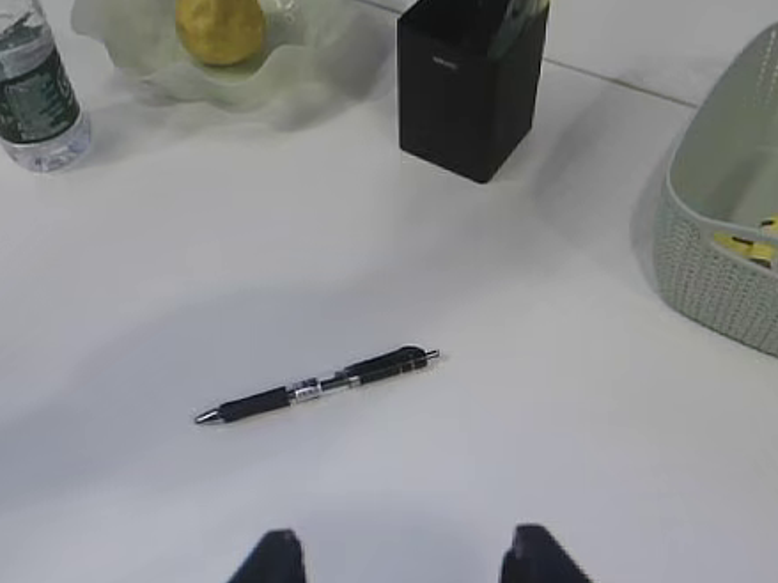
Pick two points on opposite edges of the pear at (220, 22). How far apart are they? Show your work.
Actual size ~ 6.6 cm
Edges: (176, 22), (264, 22)
Apparent size = 264 - 176 = 88 px
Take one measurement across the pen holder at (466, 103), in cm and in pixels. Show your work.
Actual size ~ 9.6 cm
Edges: (399, 71), (536, 91)
Apparent size = sqrt((536 - 399)**2 + (91 - 71)**2) = 138 px
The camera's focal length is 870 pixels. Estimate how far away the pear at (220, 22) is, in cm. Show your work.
Depth = focal length * actual size / apparent size = 870 * 6.6 / 88 = 65.2 cm
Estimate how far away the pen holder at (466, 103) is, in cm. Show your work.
Depth = focal length * actual size / apparent size = 870 * 9.6 / 138 = 60.5 cm
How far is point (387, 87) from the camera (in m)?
0.676
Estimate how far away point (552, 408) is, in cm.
50.5
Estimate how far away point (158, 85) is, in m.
0.663
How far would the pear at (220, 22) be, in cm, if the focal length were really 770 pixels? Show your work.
Depth = focal length * actual size / apparent size = 770 * 6.6 / 88 = 57.8 cm
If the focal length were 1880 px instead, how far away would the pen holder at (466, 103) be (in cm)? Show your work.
Depth = focal length * actual size / apparent size = 1880 * 9.6 / 138 = 130.8 cm
